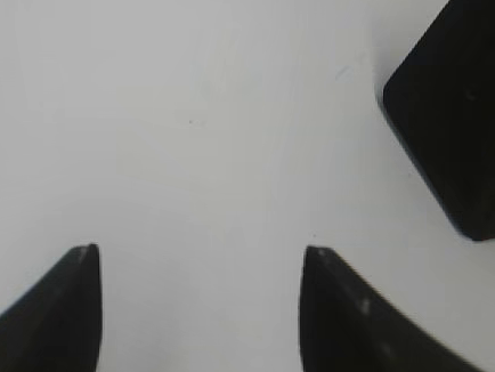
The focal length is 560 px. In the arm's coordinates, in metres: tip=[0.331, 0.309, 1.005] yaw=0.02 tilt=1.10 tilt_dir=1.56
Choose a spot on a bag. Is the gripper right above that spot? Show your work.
Bag: pixel (486, 111)
Spot straight below the gripper: below the picture
Offset right in the picture ≈ 0.216 m
Offset up in the picture ≈ 0.225 m
Picture right, in the arm's axes = (cos(yaw), sin(yaw)) = (cos(0.02), sin(0.02)) = (1.000, 0.020)
Picture up, in the arm's axes = (-sin(yaw), cos(yaw)) = (-0.020, 1.000)
Move = offset right · picture right + offset up · picture up = 0.216 · (1.000, 0.020) + 0.225 · (-0.020, 1.000) = (0.211, 0.229) m
Target = tip + move = (0.331, 0.309) + (0.211, 0.229) = (0.542, 0.538) m
Length of the move = √(0.211² + 0.229²) = 0.311 m
Lined up (within 0.02 m)? 0.311 ≥ 0.02, so no
